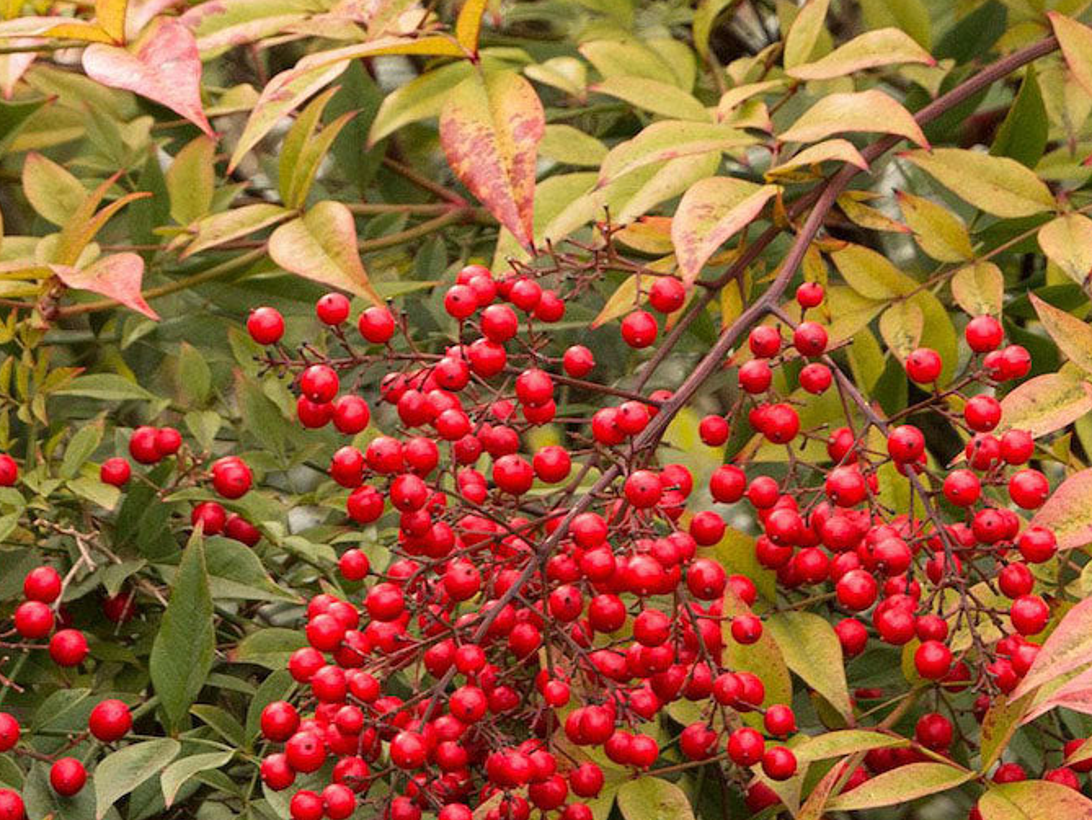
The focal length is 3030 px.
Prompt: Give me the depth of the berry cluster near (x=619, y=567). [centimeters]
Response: about 58.4 centimeters

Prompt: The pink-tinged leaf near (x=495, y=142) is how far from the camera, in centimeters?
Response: about 61.9 centimeters

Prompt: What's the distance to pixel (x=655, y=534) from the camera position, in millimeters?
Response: about 606 millimeters

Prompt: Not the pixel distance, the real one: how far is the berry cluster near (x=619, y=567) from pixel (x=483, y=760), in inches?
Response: about 1.9 inches

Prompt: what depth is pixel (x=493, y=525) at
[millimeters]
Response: about 601 millimeters

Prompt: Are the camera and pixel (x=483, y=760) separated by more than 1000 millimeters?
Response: no

